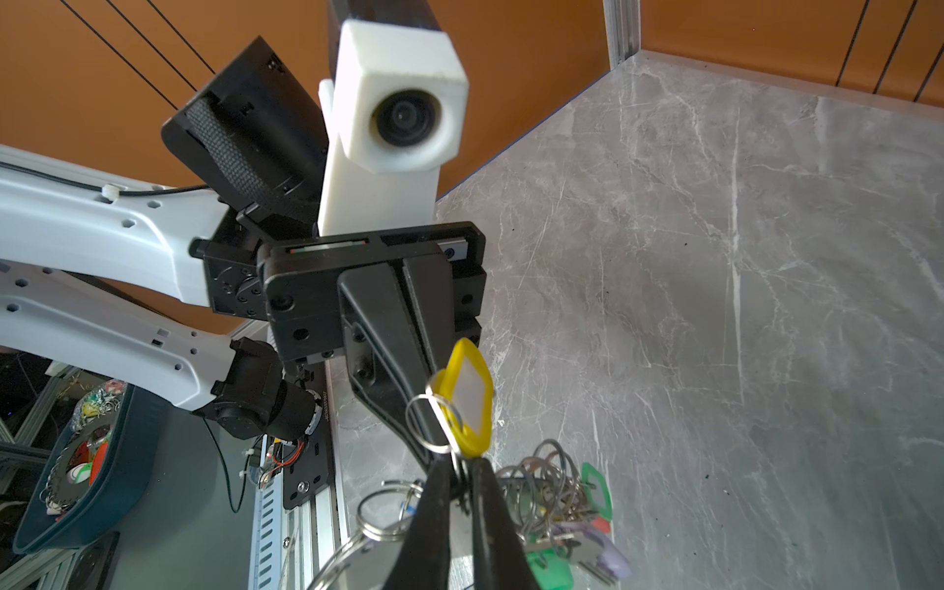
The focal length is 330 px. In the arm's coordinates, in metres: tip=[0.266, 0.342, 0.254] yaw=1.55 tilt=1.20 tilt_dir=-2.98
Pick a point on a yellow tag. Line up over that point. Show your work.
Yellow tag: at (467, 394)
Going straight down, the gripper lands at: (586, 541)
Gap right in the image ~ 0.003 m
Gap up in the image ~ 0.023 m
Image right, in the arm's axes = (cos(yaw), sin(yaw)) = (cos(1.55), sin(1.55)) = (0.021, 1.000)
Image up, in the arm's axes = (-sin(yaw), cos(yaw)) = (-1.000, 0.021)
Move = gap right * image right + gap up * image up = 0.003 * (0.021, 1.000) + 0.023 * (-1.000, 0.021) = (-0.023, 0.003) m
Goal = tip + move = (0.266, 0.342) + (-0.023, 0.003) = (0.243, 0.345) m
Distance to move = sqrt((-0.023)**2 + 0.003**2) = 0.023 m
Lined up to begin with (within 0.02 m)? 0.023 >= 0.02, so no
